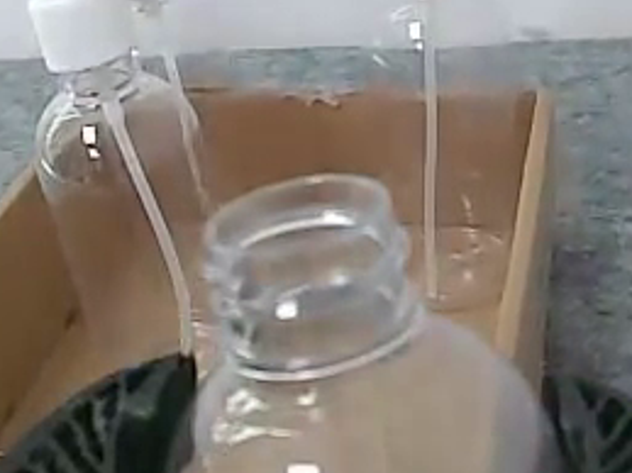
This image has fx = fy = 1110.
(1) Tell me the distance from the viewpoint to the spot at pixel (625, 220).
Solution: 333 mm.
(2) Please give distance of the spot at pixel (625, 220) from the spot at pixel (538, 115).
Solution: 49 mm.
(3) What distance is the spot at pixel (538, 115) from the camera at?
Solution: 308 mm.
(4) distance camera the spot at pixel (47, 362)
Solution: 320 mm.
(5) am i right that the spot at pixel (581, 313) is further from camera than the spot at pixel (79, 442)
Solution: Yes.
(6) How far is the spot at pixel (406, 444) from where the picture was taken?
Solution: 112 mm.
